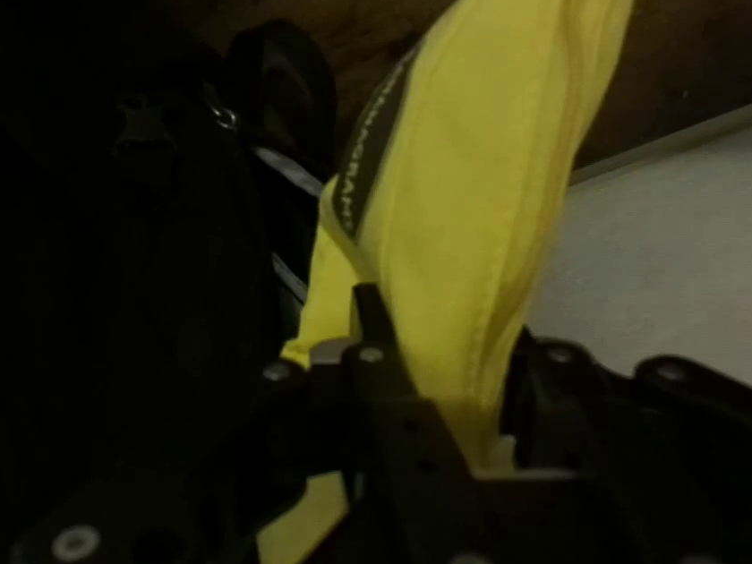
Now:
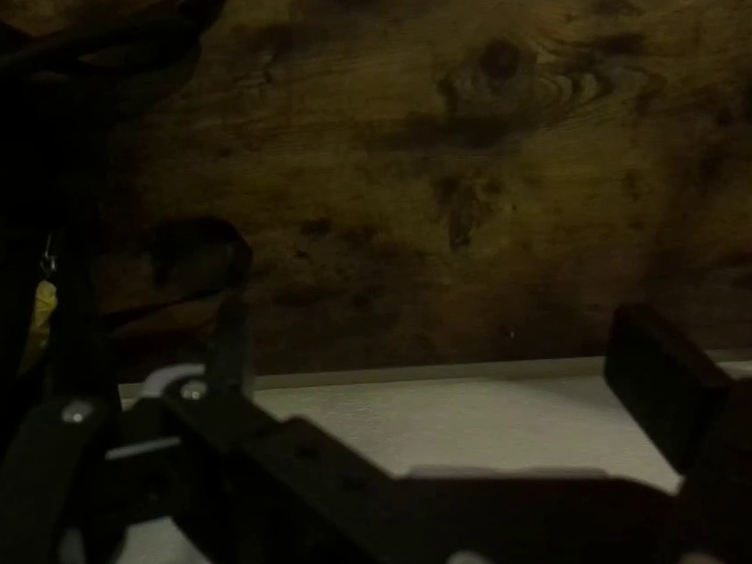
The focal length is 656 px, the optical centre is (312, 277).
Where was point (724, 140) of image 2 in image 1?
out of view
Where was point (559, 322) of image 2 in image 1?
[745, 57]
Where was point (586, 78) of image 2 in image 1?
out of view
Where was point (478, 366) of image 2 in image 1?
[647, 147]
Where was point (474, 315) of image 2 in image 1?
[630, 87]
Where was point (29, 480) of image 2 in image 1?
on the gripper
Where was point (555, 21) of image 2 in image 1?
out of view
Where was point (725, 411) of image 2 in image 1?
on the gripper
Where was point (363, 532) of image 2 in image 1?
on the gripper
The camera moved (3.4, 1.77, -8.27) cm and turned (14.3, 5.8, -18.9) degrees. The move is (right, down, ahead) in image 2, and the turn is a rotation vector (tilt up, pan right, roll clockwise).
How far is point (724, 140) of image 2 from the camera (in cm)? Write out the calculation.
Match in image 1: out of view, so can't triangulate
Depth by eye ≈ 44.6 cm
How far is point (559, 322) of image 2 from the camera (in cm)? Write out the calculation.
Match in image 1: (745, 57)
Lens distortion: small
Corrected for the turn = (745, 57) rotated by (-14.3, -5.8, 18.9) degrees = (665, 360)
Shift in x = 665 − 559 = 106 px
Pixels from centre = 665 − 312 = 353 px
Depth = (focal length × move right − pixels from centre × move ahead) / shift = (656 × 3.4 − 353 × (-8.27)) / 106 = (2230.4 − (-2919.31)) / 106 = 5149.71 / 106 = 48.6 cm
